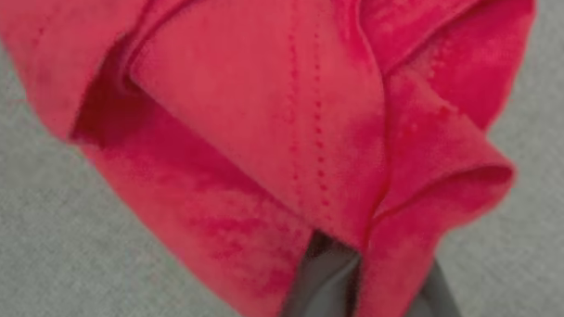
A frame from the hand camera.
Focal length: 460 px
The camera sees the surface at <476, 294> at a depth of 167mm.
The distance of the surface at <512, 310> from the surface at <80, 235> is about 166mm.
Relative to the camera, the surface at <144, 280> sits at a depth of 171mm.
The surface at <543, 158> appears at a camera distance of 170mm.
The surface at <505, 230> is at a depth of 168mm.
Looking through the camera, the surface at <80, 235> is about 173mm away.
